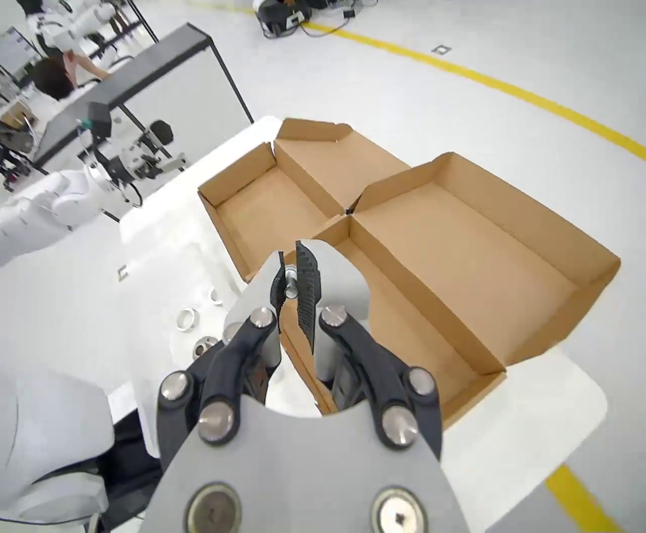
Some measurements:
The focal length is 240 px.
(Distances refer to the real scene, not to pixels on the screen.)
line length pixel (x=103, y=267) to pixel (x=403, y=225): 238.4 cm
camera depth of pixel (x=545, y=359): 31.2 cm
pixel (x=176, y=101) camera range: 82.4 cm
camera range to pixel (x=403, y=225): 40.8 cm
pixel (x=103, y=267) depth beyond pixel (x=58, y=422): 155.8 cm
sensor-to-pixel (x=206, y=277) distance: 54.9 cm
